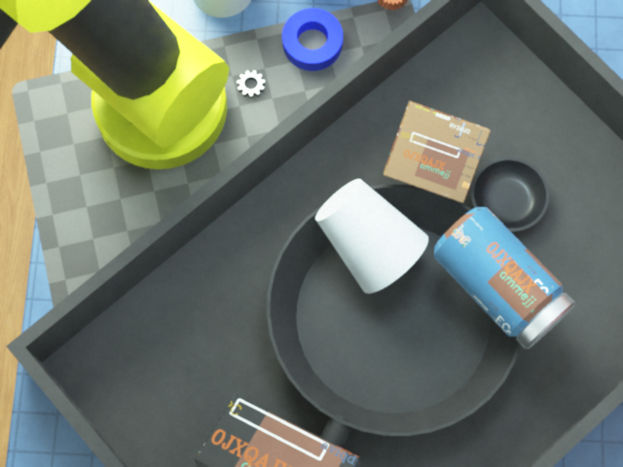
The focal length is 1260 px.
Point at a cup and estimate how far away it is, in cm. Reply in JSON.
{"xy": [370, 235], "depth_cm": 114.6}
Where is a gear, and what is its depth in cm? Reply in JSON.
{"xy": [254, 90], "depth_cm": 127.8}
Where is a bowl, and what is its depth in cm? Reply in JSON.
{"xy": [511, 192], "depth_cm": 124.7}
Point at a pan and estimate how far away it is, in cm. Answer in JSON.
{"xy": [385, 336], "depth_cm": 120.5}
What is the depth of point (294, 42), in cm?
128.0
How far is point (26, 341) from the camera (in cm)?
113.5
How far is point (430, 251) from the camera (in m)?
1.229
